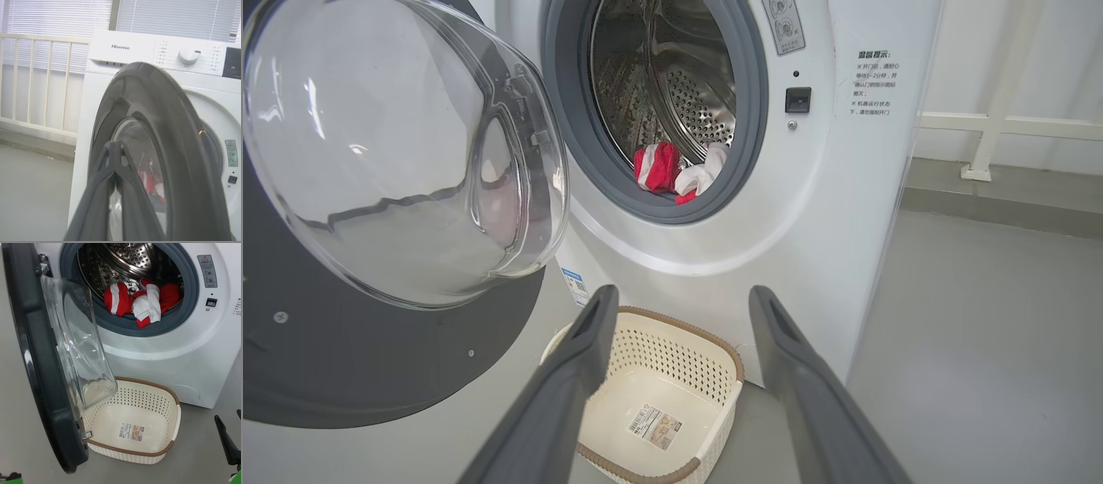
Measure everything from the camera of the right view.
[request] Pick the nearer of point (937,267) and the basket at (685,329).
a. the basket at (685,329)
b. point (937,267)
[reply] a. the basket at (685,329)
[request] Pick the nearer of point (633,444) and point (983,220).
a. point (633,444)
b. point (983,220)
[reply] a. point (633,444)
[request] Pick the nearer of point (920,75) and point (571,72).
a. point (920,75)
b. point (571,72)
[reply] a. point (920,75)
